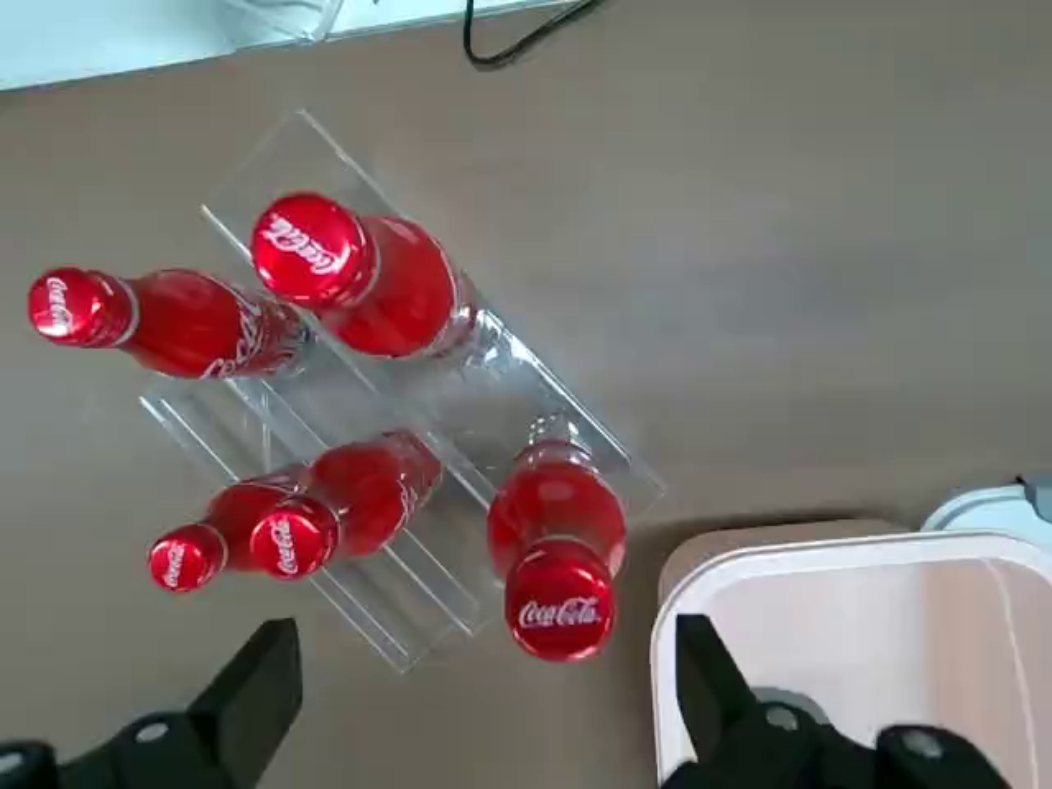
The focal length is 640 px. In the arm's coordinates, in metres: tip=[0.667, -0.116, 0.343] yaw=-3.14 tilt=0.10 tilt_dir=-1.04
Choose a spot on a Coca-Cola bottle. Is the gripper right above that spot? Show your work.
Coca-Cola bottle: pixel (556, 549)
Where the gripper would land: (495, 612)
Error right in the image ~ 0.016 m
Error up in the image ~ 0.015 m
Image right, in the arm's axes = (cos(yaw), sin(yaw)) = (cos(-3.14), sin(-3.14)) = (-1.000, -0.002)
Image up, in the arm's axes = (-sin(yaw), cos(yaw)) = (0.002, -1.000)
Move = error right * image right + error up * image up = 0.016 * (-1.000, -0.002) + 0.015 * (0.002, -1.000) = (-0.016, -0.015) m
Target = tip + move = (0.667, -0.116) + (-0.016, -0.015) = (0.651, -0.131) m
Length of the move = sqrt((-0.016)**2 + (-0.015)**2) = 0.022 m
Lined up (within 0.02 m)? 0.022 >= 0.02, so no
